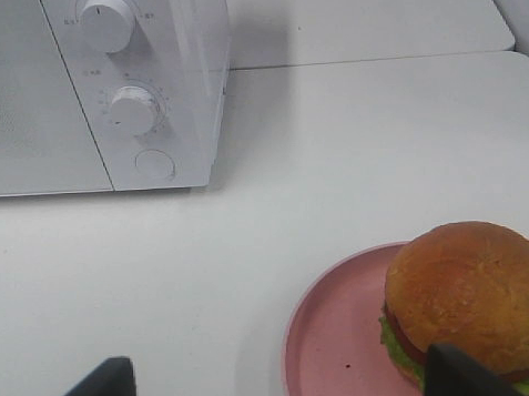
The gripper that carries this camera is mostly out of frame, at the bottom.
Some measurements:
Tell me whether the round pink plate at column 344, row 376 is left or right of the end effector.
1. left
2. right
2

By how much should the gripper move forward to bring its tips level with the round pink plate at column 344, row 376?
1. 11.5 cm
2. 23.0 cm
2

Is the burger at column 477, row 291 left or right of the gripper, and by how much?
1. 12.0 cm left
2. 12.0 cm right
2

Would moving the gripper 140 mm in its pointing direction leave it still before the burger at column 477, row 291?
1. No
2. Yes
2

